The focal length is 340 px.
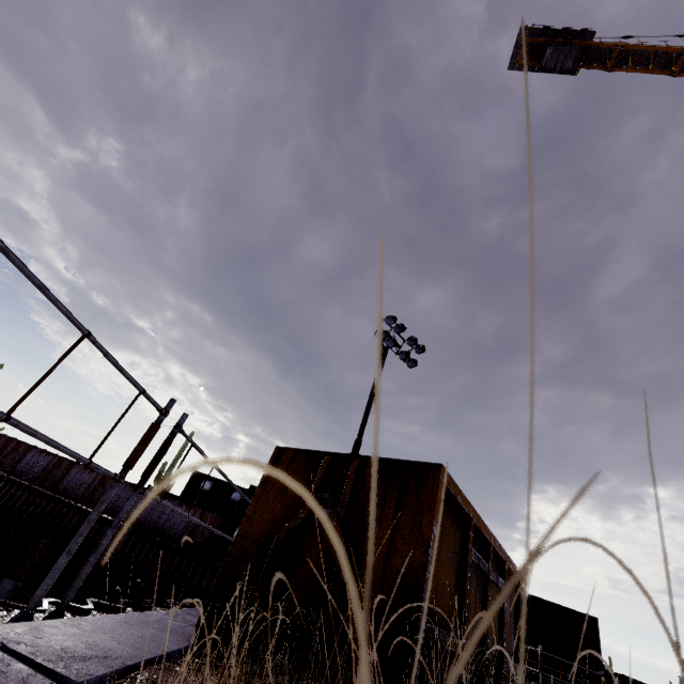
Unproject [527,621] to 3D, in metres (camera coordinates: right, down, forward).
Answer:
(13.28, 20.01, 24.48)

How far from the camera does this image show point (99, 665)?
1681 mm

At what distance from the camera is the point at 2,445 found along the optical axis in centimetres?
2586

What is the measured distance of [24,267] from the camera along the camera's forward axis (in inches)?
57.2

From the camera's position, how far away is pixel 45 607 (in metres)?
2.20

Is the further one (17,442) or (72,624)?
(17,442)

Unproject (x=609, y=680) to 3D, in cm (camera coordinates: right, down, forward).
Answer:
(1873, 2366, 2392)

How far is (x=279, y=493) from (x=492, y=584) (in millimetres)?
2633

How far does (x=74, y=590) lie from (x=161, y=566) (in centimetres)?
2183

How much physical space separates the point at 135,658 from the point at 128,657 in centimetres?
4

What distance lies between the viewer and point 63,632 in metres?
1.89

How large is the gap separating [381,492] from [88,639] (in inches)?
79.2

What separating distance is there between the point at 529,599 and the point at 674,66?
47.5 meters

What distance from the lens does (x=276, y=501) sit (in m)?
3.27

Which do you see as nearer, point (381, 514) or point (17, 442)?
point (381, 514)

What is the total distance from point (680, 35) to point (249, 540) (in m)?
56.4

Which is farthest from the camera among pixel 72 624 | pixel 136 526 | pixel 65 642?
pixel 136 526

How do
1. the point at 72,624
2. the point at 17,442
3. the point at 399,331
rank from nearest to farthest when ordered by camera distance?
the point at 72,624 → the point at 399,331 → the point at 17,442

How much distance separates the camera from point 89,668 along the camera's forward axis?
161cm

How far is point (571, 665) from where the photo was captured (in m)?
22.0

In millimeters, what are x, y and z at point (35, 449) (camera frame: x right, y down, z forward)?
(-22942, 8048, 25625)

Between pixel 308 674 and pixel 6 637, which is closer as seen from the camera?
pixel 6 637

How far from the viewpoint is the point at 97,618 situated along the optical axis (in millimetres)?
2342
